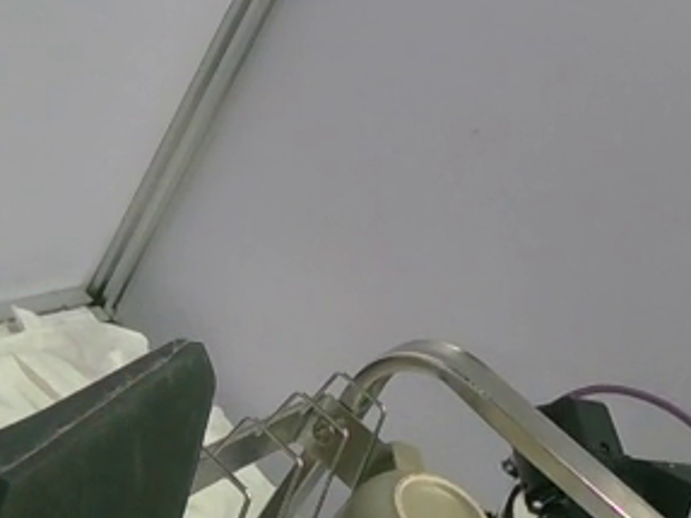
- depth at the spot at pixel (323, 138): 88.6 cm.
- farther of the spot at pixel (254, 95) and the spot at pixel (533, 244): The spot at pixel (254, 95).
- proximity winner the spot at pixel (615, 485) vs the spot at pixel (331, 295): The spot at pixel (615, 485).
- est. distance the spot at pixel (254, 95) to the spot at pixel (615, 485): 65.6 cm.
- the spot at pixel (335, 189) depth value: 88.7 cm.
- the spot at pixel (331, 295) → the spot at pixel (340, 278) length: 2.1 cm.
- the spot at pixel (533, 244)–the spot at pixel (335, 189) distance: 20.4 cm.
